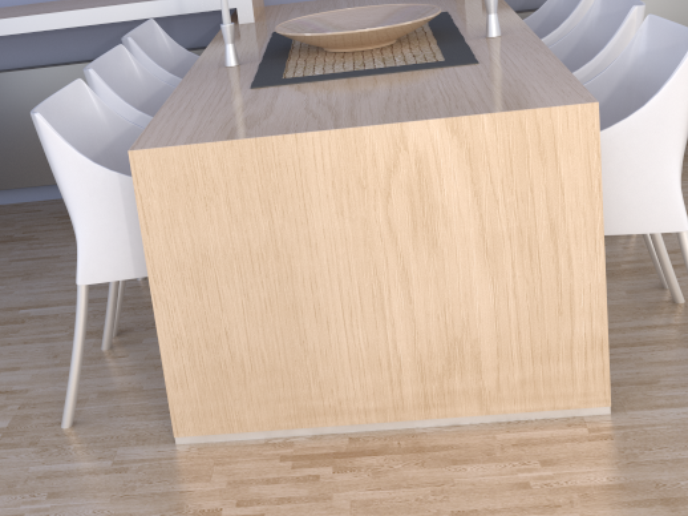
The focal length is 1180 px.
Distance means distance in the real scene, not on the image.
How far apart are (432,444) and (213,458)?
0.50 m

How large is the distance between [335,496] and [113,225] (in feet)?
2.70

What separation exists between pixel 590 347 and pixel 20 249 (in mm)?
2463

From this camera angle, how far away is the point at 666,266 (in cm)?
324

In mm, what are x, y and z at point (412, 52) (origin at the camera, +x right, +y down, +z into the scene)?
(189, -573, 3299)

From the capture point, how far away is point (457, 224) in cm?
258

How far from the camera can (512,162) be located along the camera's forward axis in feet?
8.32

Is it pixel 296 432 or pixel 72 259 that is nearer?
pixel 296 432

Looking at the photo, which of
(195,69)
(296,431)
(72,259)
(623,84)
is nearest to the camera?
(296,431)

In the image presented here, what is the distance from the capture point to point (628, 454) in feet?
8.38

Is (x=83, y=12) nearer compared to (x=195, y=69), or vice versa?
(x=195, y=69)

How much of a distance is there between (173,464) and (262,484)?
244 mm

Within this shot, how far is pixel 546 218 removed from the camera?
2576 mm

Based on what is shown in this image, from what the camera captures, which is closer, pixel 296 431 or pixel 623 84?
pixel 296 431

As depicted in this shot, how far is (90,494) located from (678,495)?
1.23 m

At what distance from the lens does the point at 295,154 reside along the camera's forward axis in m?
2.54

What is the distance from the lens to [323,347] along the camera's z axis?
2683 mm

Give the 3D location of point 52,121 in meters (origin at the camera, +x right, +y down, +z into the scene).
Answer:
(-0.74, -0.35, 2.95)

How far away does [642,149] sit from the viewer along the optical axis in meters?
2.68

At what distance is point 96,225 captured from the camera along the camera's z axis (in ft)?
9.05

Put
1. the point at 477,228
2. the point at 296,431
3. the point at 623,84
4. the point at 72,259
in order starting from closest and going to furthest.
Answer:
the point at 477,228 → the point at 296,431 → the point at 623,84 → the point at 72,259

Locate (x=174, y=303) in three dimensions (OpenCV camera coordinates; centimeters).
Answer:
(-38, 10, 265)

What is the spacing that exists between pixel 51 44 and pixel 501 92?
2.68 meters
